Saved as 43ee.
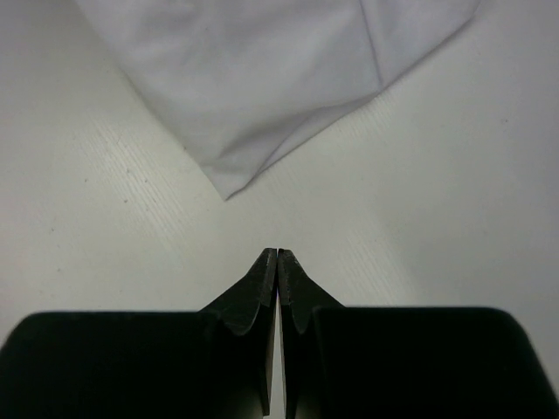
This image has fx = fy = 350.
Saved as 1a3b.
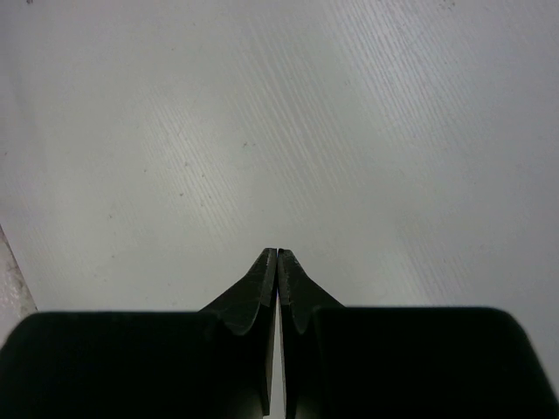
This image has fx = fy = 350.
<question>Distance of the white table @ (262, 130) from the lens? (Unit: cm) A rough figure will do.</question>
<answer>approximately 27 cm</answer>
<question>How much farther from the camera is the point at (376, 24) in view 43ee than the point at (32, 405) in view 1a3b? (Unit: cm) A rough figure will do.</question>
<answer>23 cm</answer>
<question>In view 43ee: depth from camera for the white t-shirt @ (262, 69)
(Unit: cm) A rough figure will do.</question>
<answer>approximately 27 cm</answer>
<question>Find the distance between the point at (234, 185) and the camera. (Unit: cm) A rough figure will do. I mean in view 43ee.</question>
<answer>approximately 28 cm</answer>
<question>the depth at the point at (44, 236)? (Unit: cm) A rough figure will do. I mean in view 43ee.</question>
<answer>approximately 30 cm</answer>
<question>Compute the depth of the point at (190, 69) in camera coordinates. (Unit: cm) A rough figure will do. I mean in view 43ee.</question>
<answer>approximately 27 cm</answer>
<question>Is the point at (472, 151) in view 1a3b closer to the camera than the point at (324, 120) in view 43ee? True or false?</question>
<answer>true</answer>
